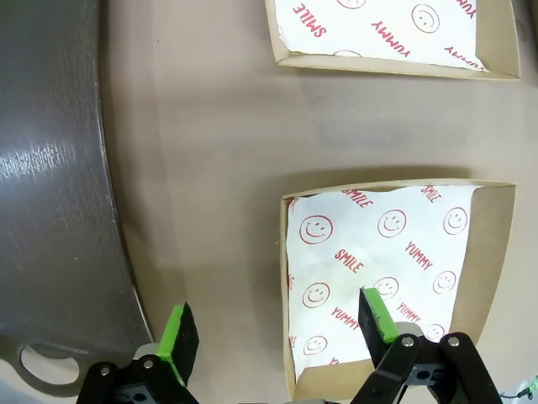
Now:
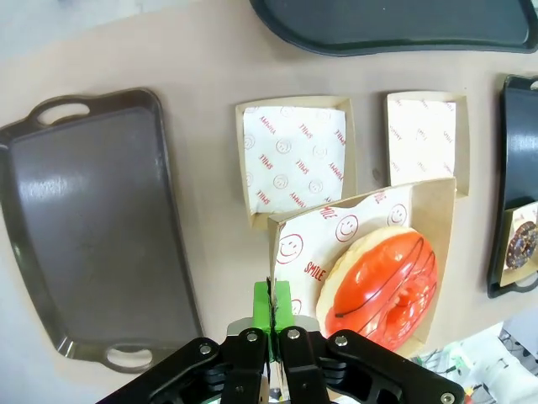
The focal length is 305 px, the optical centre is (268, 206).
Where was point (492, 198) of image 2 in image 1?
out of view
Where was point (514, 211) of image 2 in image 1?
out of view
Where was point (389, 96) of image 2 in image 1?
out of view
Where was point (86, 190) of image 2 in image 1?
out of view
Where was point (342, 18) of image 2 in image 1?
out of view
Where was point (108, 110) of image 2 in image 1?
out of view
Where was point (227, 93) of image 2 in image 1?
out of view
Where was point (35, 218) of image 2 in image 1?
out of view
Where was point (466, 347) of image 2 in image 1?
out of view
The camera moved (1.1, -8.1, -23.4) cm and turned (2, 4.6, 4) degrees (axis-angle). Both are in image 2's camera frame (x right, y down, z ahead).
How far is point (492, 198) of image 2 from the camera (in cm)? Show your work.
In image 1: out of view, so can't triangulate
Depth ≈ 40.2 cm
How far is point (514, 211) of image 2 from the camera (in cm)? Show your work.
In image 1: out of view, so can't triangulate
Depth ≈ 37.1 cm
